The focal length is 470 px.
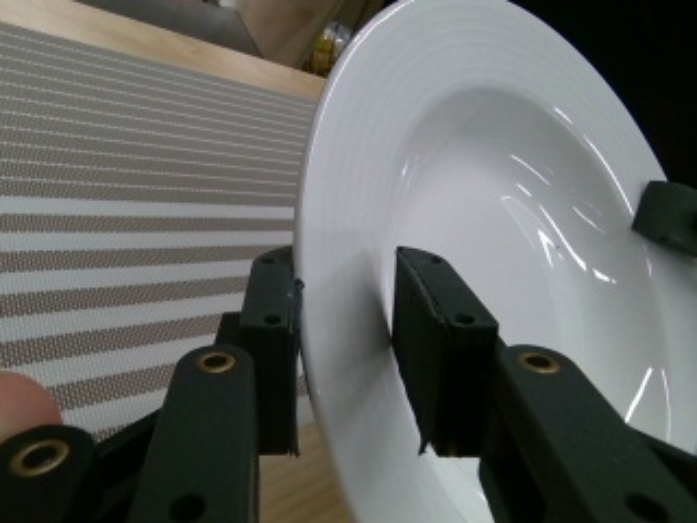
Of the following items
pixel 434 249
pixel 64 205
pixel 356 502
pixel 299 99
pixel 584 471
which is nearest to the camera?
pixel 584 471

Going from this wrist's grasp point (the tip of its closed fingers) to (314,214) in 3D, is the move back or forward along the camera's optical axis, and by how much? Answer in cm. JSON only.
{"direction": "back", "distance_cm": 1.8}

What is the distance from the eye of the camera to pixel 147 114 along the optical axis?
31.4cm

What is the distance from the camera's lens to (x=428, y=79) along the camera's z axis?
0.136 meters

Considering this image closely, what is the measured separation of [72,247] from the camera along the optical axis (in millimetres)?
217

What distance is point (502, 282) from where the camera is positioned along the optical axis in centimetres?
18.1

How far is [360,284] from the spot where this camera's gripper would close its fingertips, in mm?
13

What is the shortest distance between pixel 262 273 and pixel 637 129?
0.194 meters

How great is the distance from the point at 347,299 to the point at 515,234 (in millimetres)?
112

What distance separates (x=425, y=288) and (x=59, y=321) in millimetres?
175

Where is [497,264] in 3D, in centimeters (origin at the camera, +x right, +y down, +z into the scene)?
(5.5, 0.1, 18.0)

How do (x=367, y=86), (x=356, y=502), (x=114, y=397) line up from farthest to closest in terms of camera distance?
(x=114, y=397) > (x=367, y=86) > (x=356, y=502)

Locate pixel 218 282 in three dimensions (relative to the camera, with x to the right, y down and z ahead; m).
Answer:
(-0.074, 0.012, 0.264)

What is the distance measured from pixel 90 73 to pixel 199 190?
0.113 meters

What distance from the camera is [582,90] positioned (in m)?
0.193

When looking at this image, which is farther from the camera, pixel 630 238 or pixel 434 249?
pixel 630 238

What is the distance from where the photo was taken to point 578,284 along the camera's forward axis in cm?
20.0

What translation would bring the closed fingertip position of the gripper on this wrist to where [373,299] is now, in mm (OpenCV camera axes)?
(6, 2, -9)

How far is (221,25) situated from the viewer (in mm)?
1694

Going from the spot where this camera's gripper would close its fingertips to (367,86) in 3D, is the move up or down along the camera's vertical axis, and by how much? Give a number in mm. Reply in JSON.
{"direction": "up", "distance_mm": 49}

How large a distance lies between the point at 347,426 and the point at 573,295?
0.466ft

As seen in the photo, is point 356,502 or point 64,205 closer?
point 356,502

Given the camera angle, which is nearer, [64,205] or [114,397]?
[114,397]

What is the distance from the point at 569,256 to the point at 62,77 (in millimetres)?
307

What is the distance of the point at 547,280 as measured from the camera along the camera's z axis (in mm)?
195

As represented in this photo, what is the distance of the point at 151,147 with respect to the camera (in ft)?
0.971

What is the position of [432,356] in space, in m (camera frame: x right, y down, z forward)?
(0.014, 0.016, 0.081)
